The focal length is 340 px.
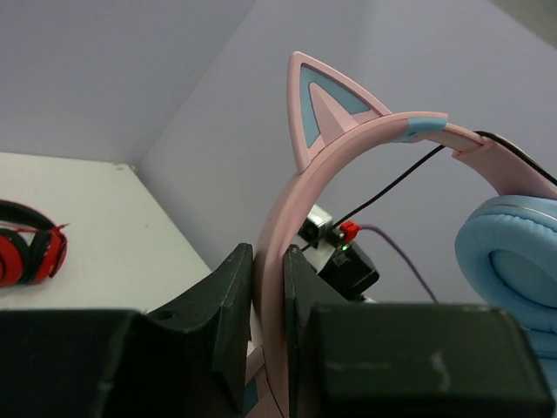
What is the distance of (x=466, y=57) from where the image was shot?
715 millimetres

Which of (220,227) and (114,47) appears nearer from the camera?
(114,47)

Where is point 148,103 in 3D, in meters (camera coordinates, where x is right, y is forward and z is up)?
(-0.356, 0.908, 0.296)

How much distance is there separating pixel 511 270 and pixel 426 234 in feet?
2.022

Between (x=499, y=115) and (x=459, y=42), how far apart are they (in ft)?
0.588

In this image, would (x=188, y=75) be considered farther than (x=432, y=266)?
Yes

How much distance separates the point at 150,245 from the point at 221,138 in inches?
13.59

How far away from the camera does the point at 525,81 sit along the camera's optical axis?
2.216 feet

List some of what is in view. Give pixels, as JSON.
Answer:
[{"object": "pink cat-eared headband", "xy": [348, 157]}]

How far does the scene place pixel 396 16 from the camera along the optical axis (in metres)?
0.767

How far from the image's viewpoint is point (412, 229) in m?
0.774

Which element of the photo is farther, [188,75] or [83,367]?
[188,75]

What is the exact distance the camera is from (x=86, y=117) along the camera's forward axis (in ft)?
2.653

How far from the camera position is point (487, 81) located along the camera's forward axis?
27.61 inches

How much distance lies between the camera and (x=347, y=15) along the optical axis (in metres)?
0.810

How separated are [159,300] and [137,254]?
129 mm

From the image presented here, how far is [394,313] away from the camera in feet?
0.112

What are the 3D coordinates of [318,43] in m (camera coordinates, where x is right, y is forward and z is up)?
(0.095, 0.841, 0.421)
